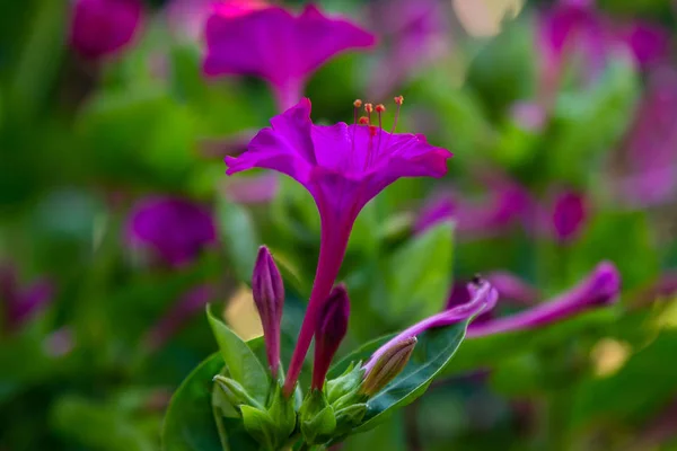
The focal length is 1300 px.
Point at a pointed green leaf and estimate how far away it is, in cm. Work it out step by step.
Location: (411, 374)
Edge pixels: (353, 431), (466, 326)
Span in the image = √((466 − 353)² + (431 − 326)²) = 154 px
Actual span ≈ 2.6 cm
Distance = focal length × actual span ÷ span in the image = 1300 × 2.6 ÷ 154 = 21.9 cm
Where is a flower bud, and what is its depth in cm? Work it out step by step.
Location: (269, 303)
Edge pixels: (263, 246), (275, 377)
Span in the image = √((275 − 263)² + (377 − 246)²) = 132 px
Actual span ≈ 2.1 cm
Distance = focal length × actual span ÷ span in the image = 1300 × 2.1 ÷ 132 = 20.7 cm
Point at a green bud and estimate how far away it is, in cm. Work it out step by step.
Location: (387, 367)
Edge pixels: (362, 394), (415, 337)
Span in the image = √((415 − 362)² + (394 − 337)²) = 78 px
Actual span ≈ 1.2 cm
Distance = focal length × actual span ÷ span in the image = 1300 × 1.2 ÷ 78 = 20.0 cm
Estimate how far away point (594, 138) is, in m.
0.312
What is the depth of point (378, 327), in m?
0.266
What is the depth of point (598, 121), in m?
0.310
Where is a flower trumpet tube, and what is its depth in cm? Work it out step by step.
Location: (336, 182)
Edge pixels: (287, 394), (359, 100)
Span in the image = √((359 − 287)² + (394 − 100)²) = 303 px
Actual span ≈ 4.7 cm
Distance = focal length × actual span ÷ span in the image = 1300 × 4.7 ÷ 303 = 20.2 cm
